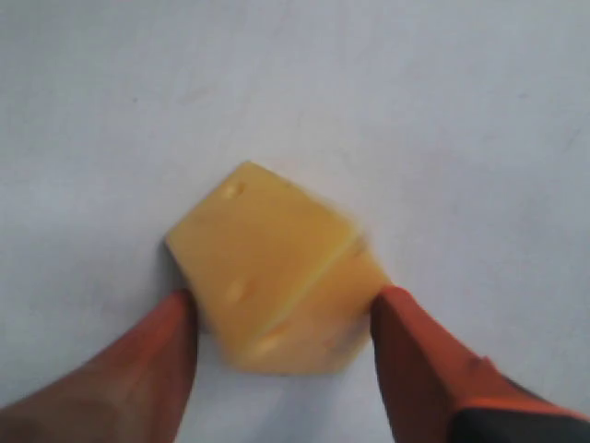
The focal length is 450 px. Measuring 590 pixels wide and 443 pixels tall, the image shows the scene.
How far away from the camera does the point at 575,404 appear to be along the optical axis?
17.9cm

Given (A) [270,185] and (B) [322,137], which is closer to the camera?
(A) [270,185]

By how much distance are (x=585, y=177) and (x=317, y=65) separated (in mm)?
103

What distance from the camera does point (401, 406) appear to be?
0.099 meters

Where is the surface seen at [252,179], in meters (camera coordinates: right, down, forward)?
(-0.011, -0.006, 0.123)

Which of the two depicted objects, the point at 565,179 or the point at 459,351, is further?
the point at 565,179

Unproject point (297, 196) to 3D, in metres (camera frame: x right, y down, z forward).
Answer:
(0.001, -0.002, 0.112)

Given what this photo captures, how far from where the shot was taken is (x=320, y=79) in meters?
0.136

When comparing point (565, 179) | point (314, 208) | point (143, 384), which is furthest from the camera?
point (565, 179)

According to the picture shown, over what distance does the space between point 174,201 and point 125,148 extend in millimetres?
20

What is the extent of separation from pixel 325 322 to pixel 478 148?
0.080 m

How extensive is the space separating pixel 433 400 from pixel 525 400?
0.015 m

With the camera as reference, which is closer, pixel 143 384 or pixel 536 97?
pixel 143 384

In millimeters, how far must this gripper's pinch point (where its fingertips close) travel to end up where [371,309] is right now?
23

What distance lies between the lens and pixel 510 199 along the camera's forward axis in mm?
156

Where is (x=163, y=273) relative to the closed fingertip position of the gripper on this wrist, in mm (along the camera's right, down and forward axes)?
(-39, -10, 18)

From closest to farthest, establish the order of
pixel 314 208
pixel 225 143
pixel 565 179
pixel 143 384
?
pixel 143 384 < pixel 314 208 < pixel 225 143 < pixel 565 179

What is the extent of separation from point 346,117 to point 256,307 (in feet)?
0.223

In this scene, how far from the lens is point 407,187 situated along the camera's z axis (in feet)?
0.485

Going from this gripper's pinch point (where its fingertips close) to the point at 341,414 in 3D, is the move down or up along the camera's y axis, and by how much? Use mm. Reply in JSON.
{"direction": "down", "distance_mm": 42}

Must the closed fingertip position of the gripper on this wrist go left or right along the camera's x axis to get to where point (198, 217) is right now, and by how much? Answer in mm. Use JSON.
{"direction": "left", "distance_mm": 25}

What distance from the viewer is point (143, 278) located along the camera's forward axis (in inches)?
5.40

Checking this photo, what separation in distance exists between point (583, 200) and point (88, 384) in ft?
0.537

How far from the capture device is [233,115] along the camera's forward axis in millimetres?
133

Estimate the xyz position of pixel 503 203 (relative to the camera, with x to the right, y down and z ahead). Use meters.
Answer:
(0.071, 0.000, 0.156)

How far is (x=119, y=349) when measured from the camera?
85 mm

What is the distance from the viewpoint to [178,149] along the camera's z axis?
0.131m
